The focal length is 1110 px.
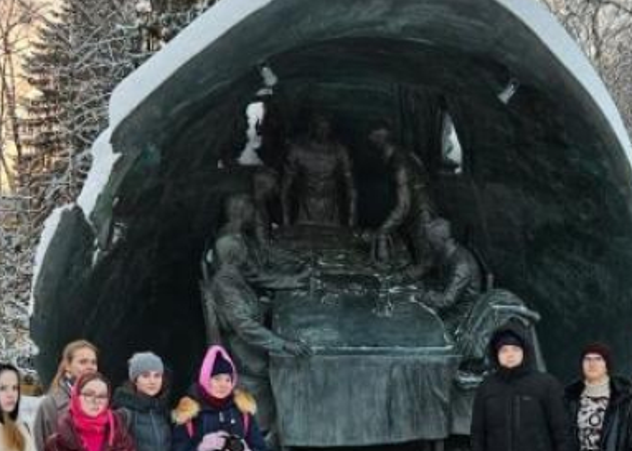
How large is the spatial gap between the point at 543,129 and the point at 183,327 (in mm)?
2848

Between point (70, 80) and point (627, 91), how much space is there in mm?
11267

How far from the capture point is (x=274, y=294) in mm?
7332

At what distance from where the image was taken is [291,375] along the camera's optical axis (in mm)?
6850

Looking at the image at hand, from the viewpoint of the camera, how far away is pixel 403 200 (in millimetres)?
7763

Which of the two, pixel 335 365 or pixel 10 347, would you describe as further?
pixel 10 347

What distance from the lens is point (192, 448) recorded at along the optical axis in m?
5.28

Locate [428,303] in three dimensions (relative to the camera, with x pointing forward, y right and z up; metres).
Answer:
(7.44, 0.76, -0.52)

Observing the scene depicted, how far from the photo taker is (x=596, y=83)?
6353 mm

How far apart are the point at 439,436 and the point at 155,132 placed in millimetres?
2578

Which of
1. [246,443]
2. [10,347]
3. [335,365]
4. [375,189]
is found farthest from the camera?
[10,347]

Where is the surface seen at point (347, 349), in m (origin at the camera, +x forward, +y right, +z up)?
(6.91, 0.20, -0.77)

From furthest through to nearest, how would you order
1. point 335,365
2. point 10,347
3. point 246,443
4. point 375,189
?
point 10,347 → point 375,189 → point 335,365 → point 246,443

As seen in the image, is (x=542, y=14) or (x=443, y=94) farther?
(x=443, y=94)

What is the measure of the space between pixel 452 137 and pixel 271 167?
1324mm

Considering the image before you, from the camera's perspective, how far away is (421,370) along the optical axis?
22.7ft

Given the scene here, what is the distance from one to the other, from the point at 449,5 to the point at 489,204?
6.62 feet

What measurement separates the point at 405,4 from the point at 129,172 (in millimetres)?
1868

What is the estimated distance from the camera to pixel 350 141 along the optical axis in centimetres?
817

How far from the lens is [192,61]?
595 cm

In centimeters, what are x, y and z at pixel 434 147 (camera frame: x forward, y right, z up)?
(798, 86, 56)

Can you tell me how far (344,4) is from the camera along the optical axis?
245 inches
